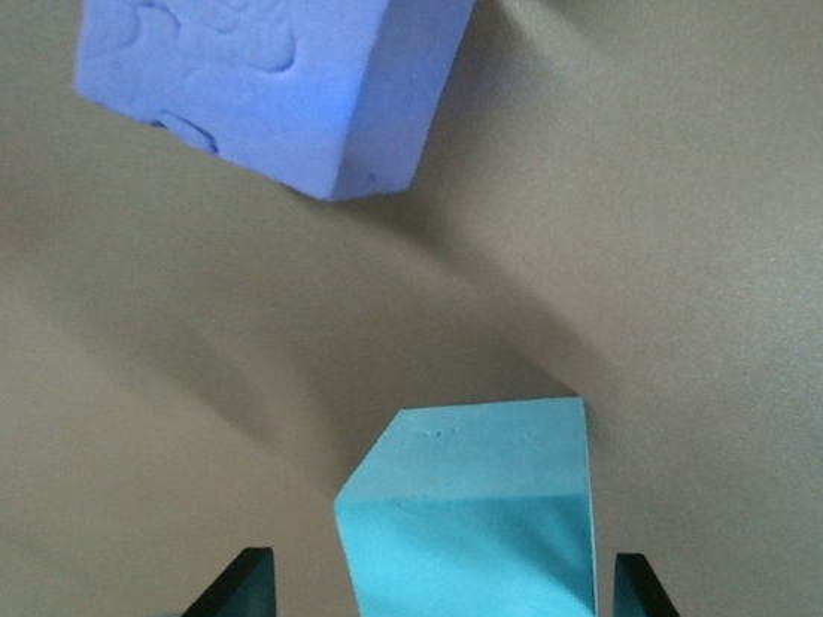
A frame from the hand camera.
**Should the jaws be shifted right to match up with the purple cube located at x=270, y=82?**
No

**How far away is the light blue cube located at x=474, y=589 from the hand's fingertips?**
0.026 m

